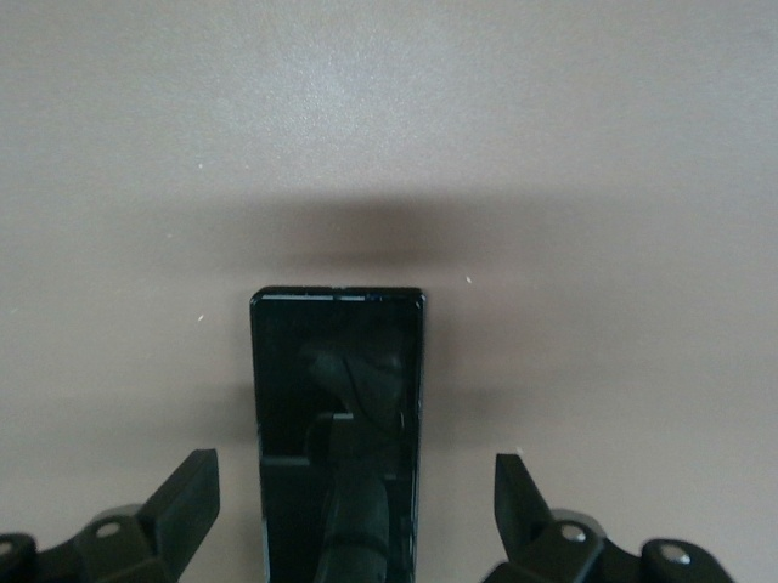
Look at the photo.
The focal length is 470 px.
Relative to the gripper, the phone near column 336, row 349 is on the left.
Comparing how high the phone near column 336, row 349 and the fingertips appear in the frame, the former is higher.
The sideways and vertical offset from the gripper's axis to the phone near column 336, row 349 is 0.011 meters to the left and 0.035 meters up.
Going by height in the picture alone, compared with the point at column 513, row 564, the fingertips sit higher.
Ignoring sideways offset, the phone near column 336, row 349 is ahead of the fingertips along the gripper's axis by 0.026 meters.
